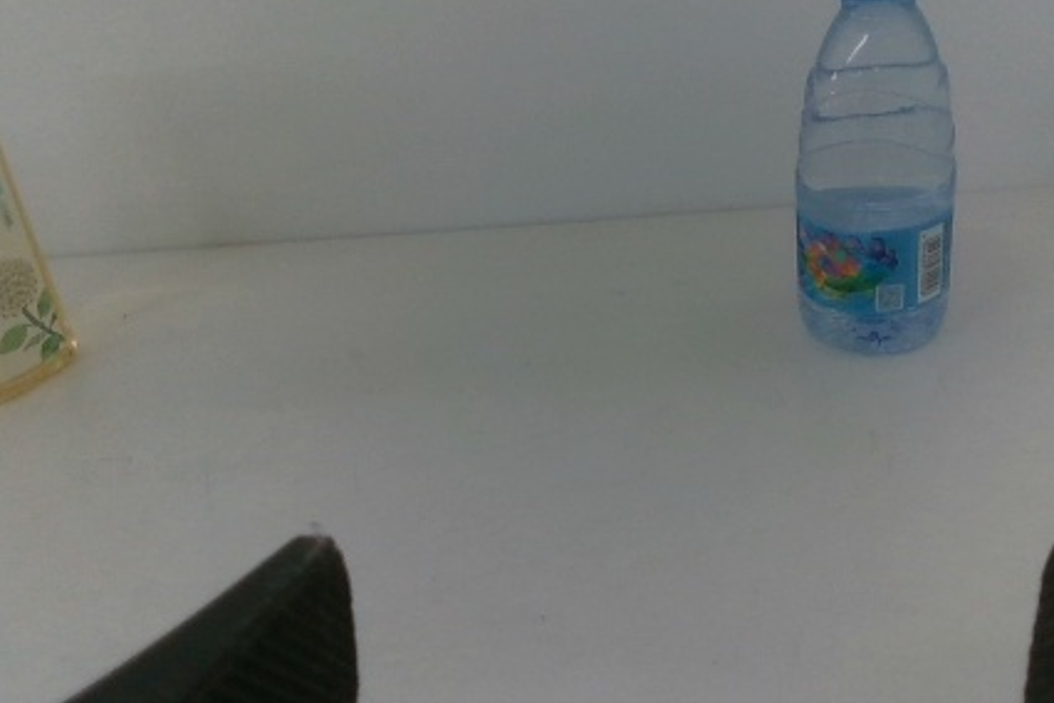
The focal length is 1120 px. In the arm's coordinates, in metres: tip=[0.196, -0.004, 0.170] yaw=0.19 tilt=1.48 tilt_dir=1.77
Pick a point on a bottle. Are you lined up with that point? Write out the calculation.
Bottle: at (877, 172)
Where the gripper would land if lowered vertically: below the image
Offset right in the image ~ 0.084 m
Offset up in the image ~ 0.341 m
Image right, in the arm's axes = (cos(yaw), sin(yaw)) = (cos(0.19), sin(0.19)) = (0.982, 0.189)
Image up, in the arm's axes = (-sin(yaw), cos(yaw)) = (-0.189, 0.982)
Move = offset right * image right + offset up * image up = 0.084 * (0.982, 0.189) + 0.341 * (-0.189, 0.982) = (0.018, 0.351) m
New position = tip + move = (0.196, -0.004) + (0.018, 0.351) = (0.214, 0.347) m
Distance to move = sqrt(0.018**2 + 0.351**2) = 0.351 m
Lined up (within 0.02 m)? 0.351 >= 0.02, so no
